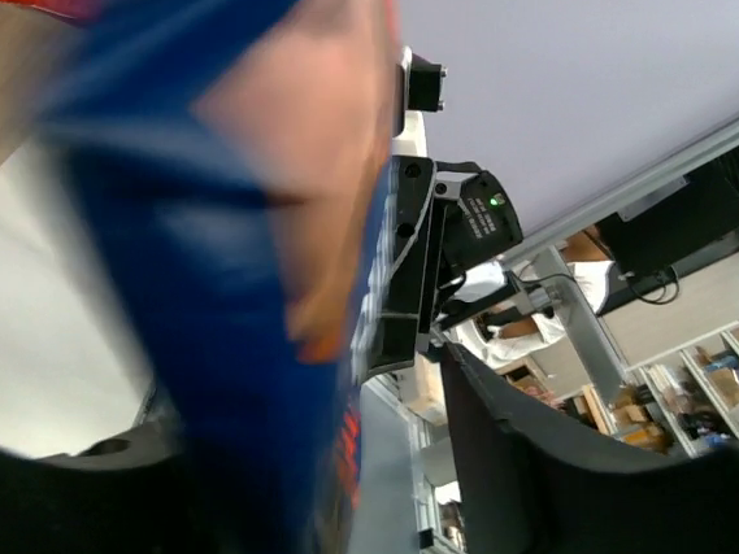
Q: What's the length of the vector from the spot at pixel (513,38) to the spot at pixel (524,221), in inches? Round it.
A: approximately 11 inches
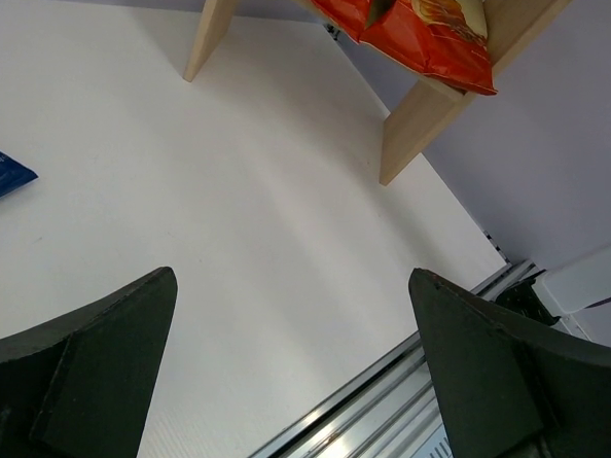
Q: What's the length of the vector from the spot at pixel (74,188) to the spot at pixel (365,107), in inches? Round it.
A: approximately 24 inches
